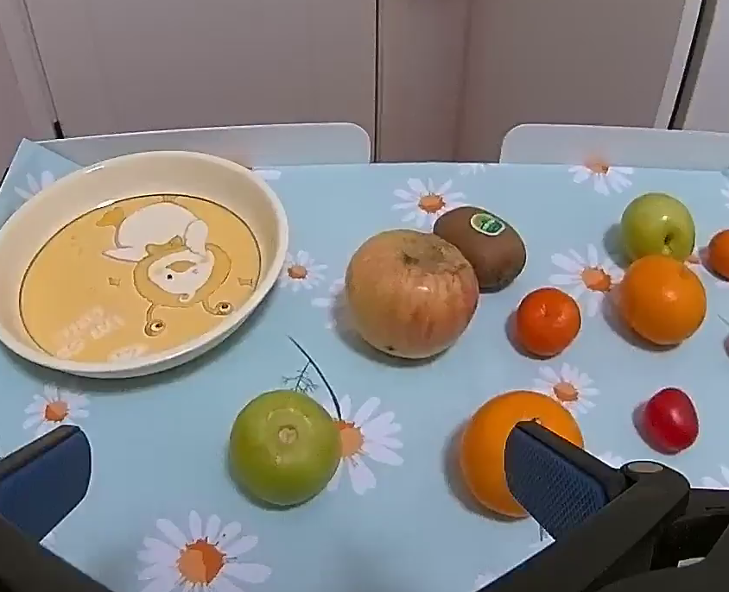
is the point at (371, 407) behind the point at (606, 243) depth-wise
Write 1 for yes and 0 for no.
0
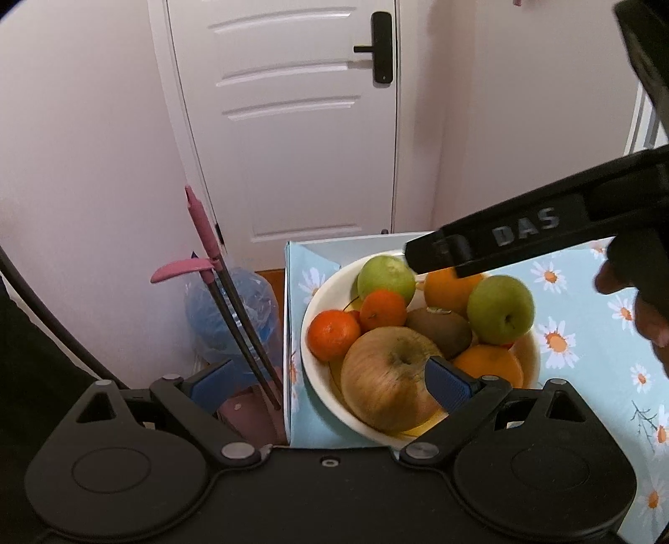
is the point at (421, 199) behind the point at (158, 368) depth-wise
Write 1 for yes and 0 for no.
1
